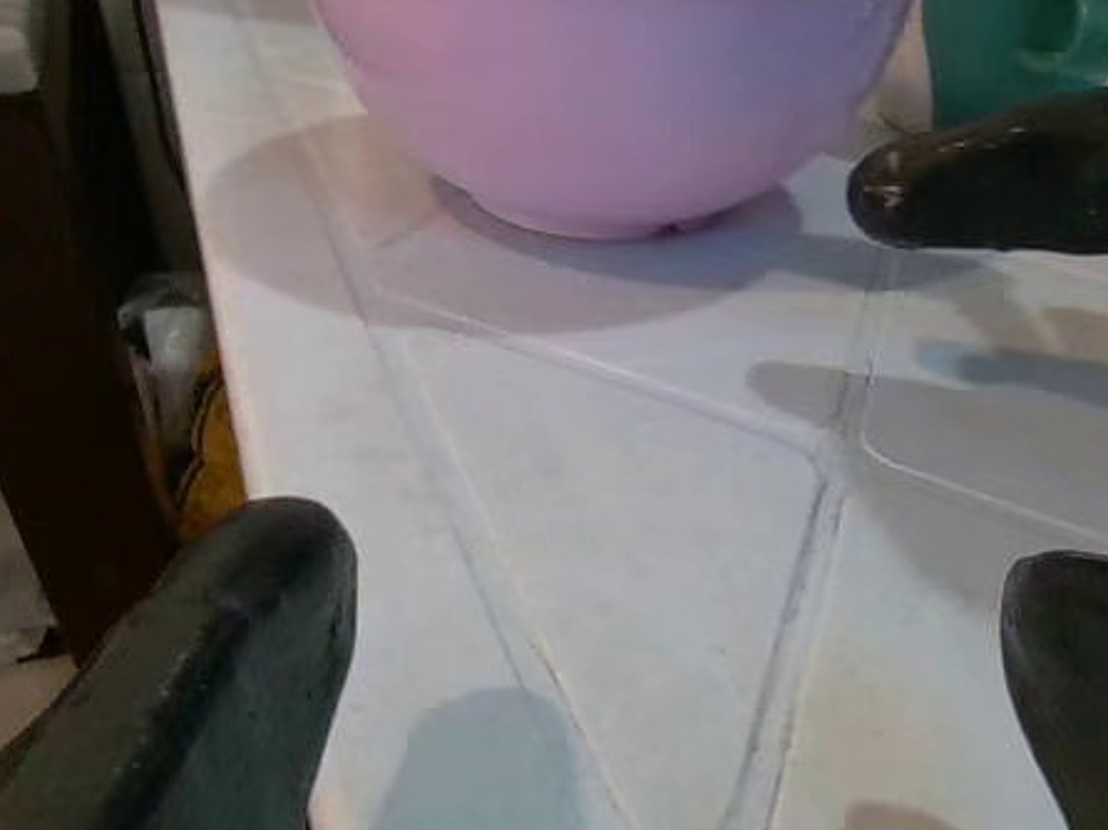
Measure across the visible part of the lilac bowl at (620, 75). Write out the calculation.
Physical size ≈ 11.5 cm
Edges: (351, 75), (878, 75)
Size in pixels = 878 - 351 = 527 px
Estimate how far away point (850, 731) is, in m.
0.133
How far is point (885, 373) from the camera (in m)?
0.204
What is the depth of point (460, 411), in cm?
18.3
